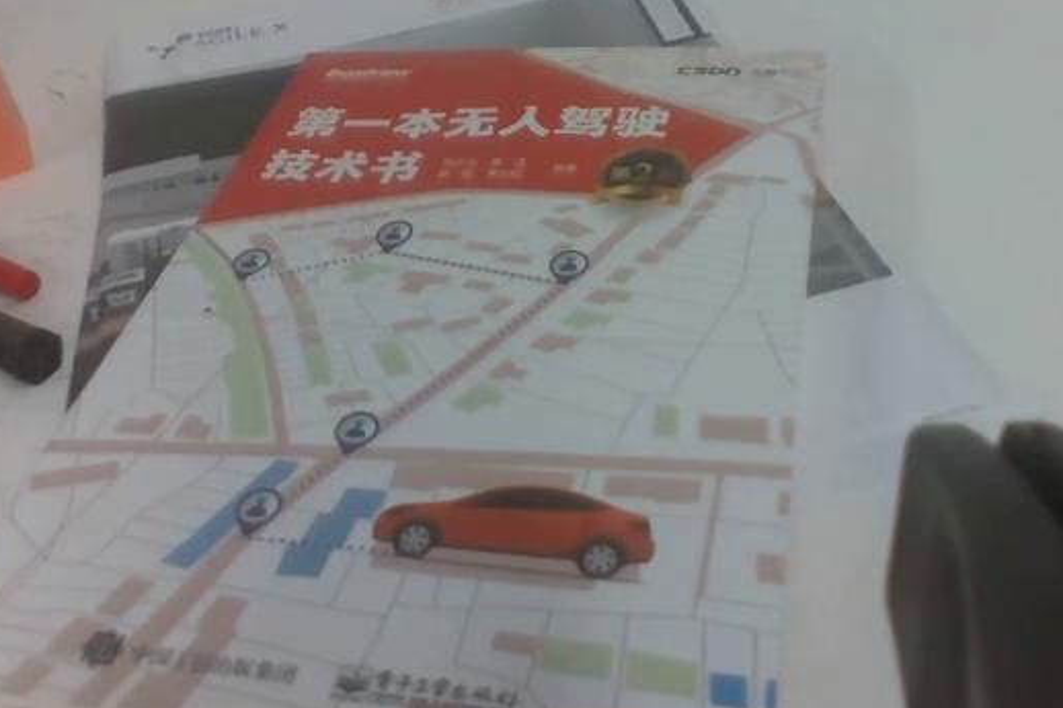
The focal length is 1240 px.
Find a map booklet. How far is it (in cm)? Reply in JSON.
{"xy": [417, 479], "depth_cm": 27.7}
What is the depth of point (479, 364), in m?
0.301
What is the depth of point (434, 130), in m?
0.381
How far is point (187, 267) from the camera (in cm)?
35.0
